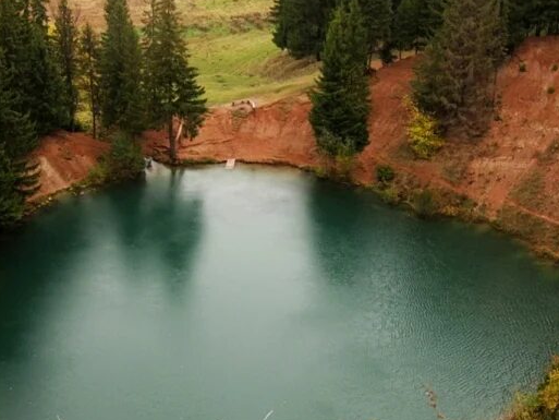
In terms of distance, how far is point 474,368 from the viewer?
120 ft

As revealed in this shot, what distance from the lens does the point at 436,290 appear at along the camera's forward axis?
145 feet

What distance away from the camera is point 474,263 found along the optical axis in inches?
1881

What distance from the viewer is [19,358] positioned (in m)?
37.7

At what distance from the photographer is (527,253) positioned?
49.3m

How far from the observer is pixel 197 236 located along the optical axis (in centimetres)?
5193

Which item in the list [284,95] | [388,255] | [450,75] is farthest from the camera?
[284,95]

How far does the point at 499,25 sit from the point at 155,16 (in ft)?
84.1

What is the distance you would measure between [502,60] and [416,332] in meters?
29.4

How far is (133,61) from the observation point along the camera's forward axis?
62020mm

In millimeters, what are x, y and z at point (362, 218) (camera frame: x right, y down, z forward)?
(5596, 610, 54773)

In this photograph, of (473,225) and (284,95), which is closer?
(473,225)

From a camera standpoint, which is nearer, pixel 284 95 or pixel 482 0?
pixel 482 0

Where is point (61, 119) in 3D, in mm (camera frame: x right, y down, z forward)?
(-16601, -6864, 61592)

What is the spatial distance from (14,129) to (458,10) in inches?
1225

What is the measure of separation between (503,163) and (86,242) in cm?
2862

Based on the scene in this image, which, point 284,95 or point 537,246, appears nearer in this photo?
point 537,246

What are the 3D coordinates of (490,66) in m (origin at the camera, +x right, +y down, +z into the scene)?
(15.03, -10.20, 58.19)

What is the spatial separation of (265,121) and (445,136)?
15.5 metres

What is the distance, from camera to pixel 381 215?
55430mm

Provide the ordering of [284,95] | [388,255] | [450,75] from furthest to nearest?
[284,95] → [450,75] → [388,255]

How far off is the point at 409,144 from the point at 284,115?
38.3ft

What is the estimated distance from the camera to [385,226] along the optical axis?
53.5 meters
